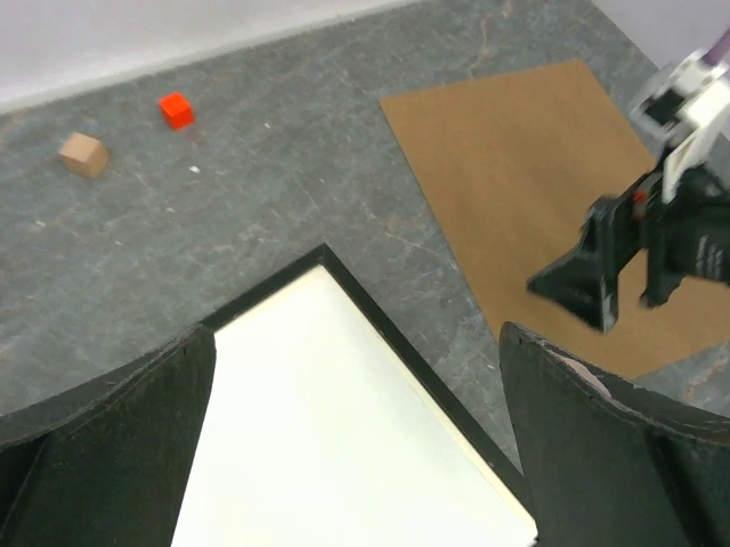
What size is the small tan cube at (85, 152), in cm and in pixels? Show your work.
True size ≈ 4.0 cm
Opposite edges: (73, 171), (95, 139)
Size in pixels = √((95 - 73)² + (171 - 139)²) = 39 px
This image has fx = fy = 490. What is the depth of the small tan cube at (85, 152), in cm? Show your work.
Depth = focal length × true size / size in pixels = 490 × 4.0 / 39 = 50.3 cm
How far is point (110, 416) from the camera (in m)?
0.087
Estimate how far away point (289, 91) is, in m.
0.587
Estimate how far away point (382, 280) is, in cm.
49.5
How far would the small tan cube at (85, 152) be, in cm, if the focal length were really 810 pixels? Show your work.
Depth = focal length × true size / size in pixels = 810 × 4.0 / 39 = 83.1 cm
